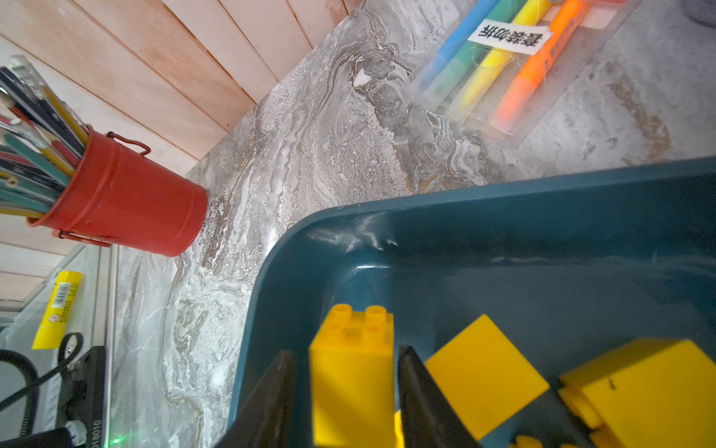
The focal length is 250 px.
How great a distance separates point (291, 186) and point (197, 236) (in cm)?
13.6

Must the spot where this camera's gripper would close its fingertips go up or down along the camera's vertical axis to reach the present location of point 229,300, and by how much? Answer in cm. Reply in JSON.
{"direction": "down", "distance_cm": 2.1}

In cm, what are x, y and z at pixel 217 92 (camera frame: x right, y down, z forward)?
(-18.2, -17.6, 36.9)

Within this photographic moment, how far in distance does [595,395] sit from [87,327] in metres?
0.501

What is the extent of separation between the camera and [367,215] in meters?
0.126

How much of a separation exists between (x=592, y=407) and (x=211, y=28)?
1.473 ft

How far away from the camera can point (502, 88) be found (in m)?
0.170

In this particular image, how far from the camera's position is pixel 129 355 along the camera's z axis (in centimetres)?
27.7

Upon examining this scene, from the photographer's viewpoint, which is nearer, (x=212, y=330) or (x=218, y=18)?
(x=212, y=330)

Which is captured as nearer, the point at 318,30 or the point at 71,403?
the point at 71,403

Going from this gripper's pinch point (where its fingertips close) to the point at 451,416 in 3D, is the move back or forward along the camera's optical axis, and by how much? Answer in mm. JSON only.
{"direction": "back", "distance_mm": 33}

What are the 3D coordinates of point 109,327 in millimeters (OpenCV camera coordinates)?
(-290, 127, 312)

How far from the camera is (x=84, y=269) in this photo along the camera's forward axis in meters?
0.391

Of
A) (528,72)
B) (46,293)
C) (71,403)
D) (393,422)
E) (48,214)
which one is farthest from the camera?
(46,293)

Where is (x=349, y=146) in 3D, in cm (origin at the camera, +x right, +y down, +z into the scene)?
(0.8, -6.4, 23.1)

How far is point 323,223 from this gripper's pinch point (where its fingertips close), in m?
0.065

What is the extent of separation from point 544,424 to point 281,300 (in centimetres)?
14.3

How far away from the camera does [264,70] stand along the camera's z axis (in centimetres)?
37.5

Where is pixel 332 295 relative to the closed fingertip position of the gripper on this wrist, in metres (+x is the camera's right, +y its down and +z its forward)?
(-0.006, 0.002, 0.088)

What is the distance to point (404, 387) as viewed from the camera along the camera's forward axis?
3.23 inches

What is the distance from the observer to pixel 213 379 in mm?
215

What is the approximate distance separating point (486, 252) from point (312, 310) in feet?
0.381

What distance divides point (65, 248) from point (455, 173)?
62.9cm

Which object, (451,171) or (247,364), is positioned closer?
(247,364)

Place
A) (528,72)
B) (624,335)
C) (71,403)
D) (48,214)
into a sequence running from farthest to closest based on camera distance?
1. (71,403)
2. (48,214)
3. (528,72)
4. (624,335)

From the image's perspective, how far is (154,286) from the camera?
0.976ft

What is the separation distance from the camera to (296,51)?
37.6 centimetres
